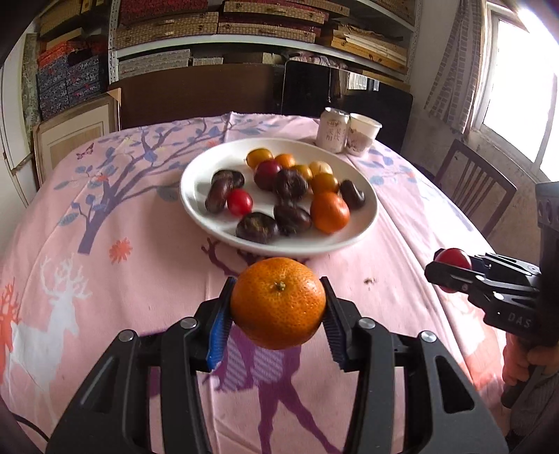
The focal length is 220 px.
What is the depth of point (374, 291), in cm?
20.2
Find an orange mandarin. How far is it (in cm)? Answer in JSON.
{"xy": [278, 302], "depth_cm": 8.5}
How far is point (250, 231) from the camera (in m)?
0.196
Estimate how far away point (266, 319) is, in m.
0.084
